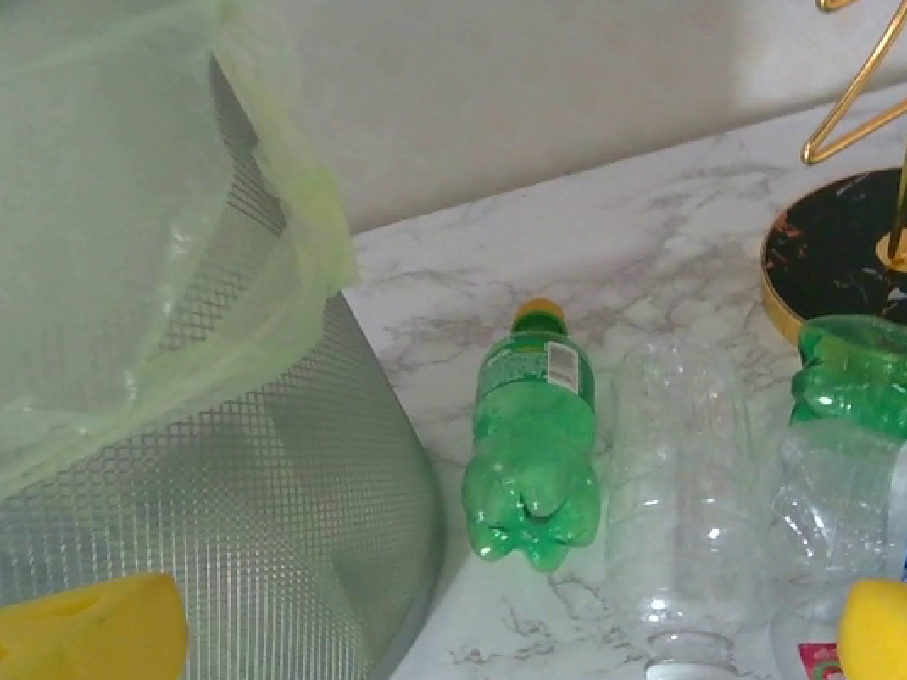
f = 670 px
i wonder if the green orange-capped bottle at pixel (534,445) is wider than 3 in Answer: No.
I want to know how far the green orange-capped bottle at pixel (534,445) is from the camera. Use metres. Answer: The depth is 0.297 m.
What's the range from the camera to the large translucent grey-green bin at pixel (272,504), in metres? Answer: Around 0.218 m.
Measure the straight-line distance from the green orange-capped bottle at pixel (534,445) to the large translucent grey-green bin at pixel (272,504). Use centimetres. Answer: 12.0 cm or so.
